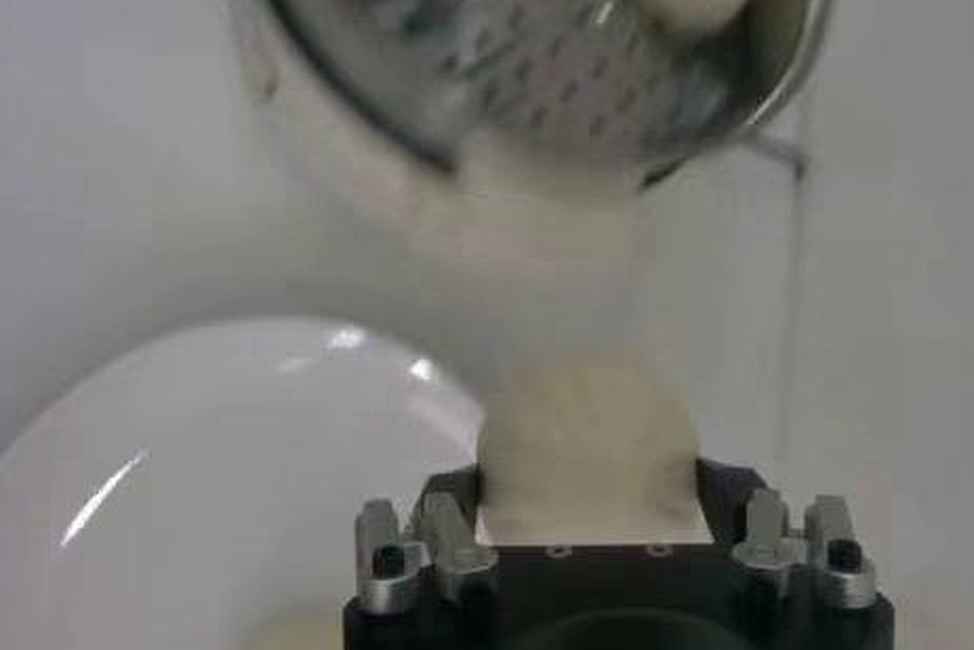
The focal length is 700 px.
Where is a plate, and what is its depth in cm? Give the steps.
Pixel: (156, 529)
Endpoints: (79, 384), (256, 623)
Size in the image = sqrt((256 - 79)^2 + (623 - 384)^2) = 297 px
Actual size ≈ 16.5 cm
Distance = focal length * actual size / size in the image = 700 * 16.5 / 297 = 38.9 cm
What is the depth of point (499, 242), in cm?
28.8
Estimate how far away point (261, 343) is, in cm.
39.8
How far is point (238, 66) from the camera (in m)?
0.43
